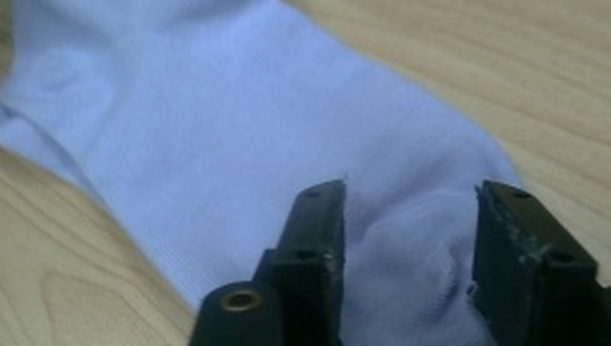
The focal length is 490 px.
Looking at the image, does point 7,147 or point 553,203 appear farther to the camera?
point 7,147

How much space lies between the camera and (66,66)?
17.7 cm

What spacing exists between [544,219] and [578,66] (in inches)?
3.57

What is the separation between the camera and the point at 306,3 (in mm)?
185

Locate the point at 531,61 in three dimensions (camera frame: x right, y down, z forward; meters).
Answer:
(0.071, -0.035, 0.149)

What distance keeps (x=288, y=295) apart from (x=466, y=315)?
39mm

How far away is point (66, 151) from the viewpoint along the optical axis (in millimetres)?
155

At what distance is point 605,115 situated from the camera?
13.3cm

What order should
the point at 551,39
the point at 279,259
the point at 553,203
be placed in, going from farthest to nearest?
1. the point at 551,39
2. the point at 553,203
3. the point at 279,259

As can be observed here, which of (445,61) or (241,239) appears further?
(445,61)

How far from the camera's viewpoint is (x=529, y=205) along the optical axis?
0.082 m

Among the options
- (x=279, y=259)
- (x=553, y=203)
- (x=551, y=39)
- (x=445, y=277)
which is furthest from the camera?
(x=551, y=39)

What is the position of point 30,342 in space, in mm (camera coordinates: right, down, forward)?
(-71, 44, 133)

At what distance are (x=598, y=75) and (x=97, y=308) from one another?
0.159 meters

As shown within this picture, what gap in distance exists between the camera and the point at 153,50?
6.46 inches

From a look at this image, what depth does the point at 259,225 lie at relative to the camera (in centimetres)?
11.5

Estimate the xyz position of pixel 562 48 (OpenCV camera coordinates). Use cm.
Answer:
(8.2, -4.0, 15.0)

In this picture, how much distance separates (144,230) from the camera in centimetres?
12.6

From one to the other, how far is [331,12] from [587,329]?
14.3cm

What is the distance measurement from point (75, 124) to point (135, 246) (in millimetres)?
48

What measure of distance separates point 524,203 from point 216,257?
0.220 ft

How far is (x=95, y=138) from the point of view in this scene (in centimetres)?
15.3

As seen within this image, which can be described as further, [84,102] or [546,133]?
[84,102]
